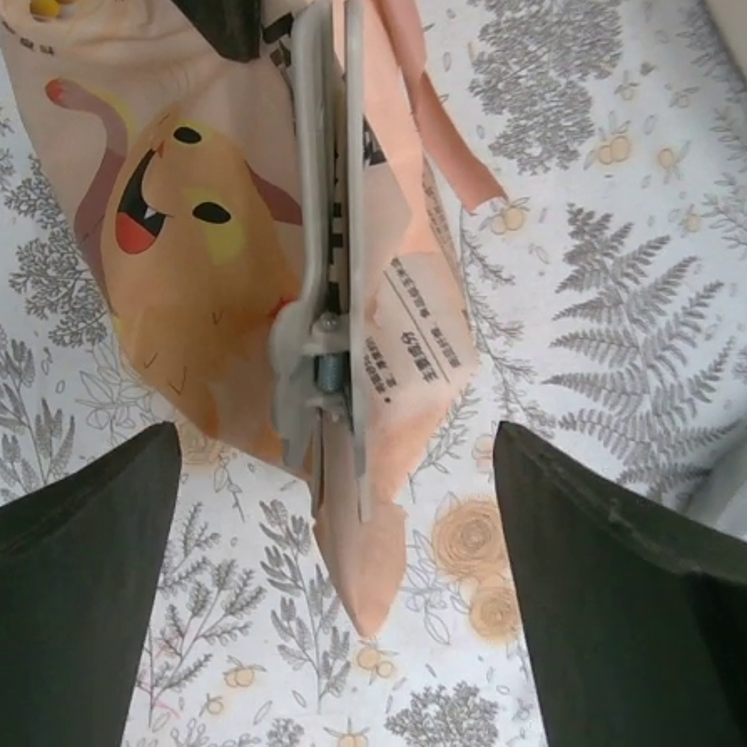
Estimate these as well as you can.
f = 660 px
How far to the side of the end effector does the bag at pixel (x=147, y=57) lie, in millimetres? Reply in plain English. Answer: With respect to the gripper tips, the lateral displacement of the bag at pixel (x=147, y=57) is 48 mm to the left.
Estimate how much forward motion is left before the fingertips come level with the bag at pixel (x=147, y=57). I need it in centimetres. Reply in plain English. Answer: The bag at pixel (x=147, y=57) lies ahead of the gripper tips, along the gripper axis, by 8.0 cm.
